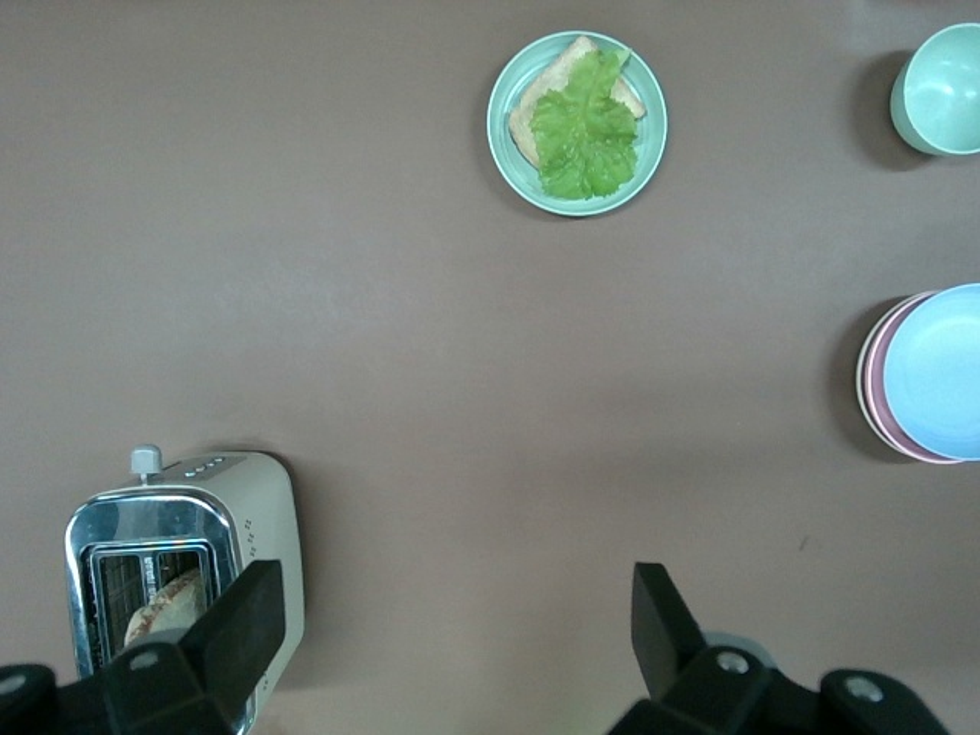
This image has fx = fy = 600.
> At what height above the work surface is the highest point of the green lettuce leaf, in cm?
4.2cm
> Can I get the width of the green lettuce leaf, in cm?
11.0cm
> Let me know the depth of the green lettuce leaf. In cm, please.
63.9cm
